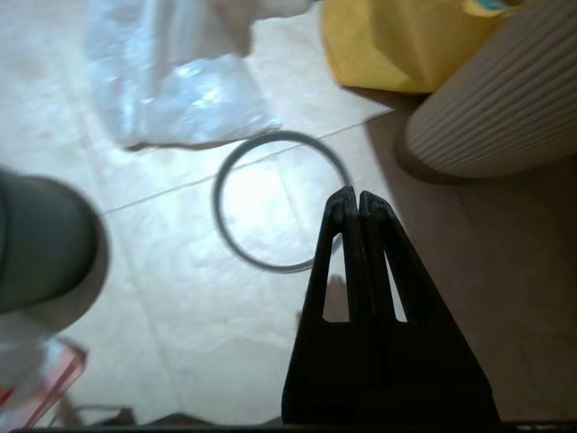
- From where the camera sits, does pixel 166,410 lie nearer than pixel 157,66?
- Nope
- Report the depth value at pixel 308,84.
- It's 72.1 centimetres away.
- Estimate depth: pixel 283,357.
- Close to 67.9 centimetres.
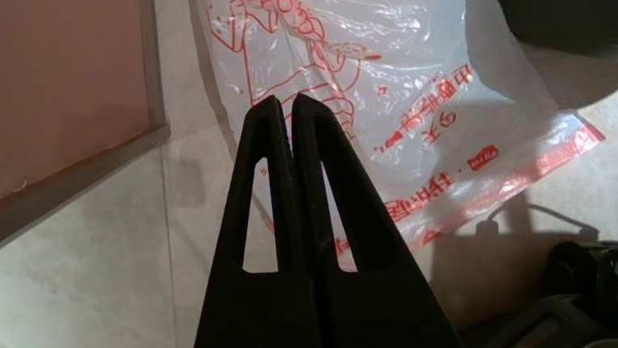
- From where the camera sits, does pixel 590,72 lie nearer than pixel 36,118?
- Nope
- Report the depth value at pixel 551,239.
- It's 69.9 centimetres away.
- Estimate depth: pixel 14,319.
- Close to 68.6 centimetres.
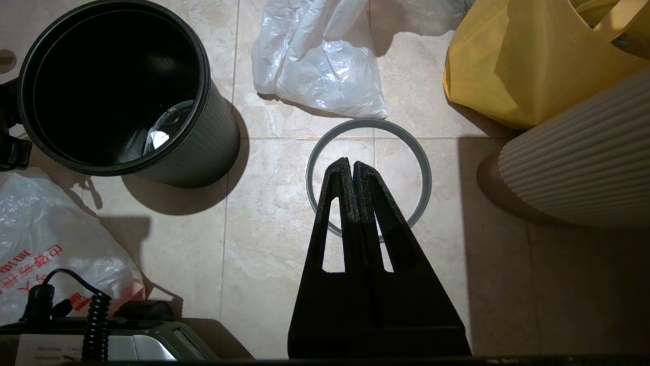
- From where the camera sits, does pixel 181,164 lie nearer than pixel 99,258?
- Yep
- Report the depth value at pixel 146,307.
- It's 56.6 centimetres away.
- Estimate depth: pixel 144,254.
- Close to 65.7 centimetres.
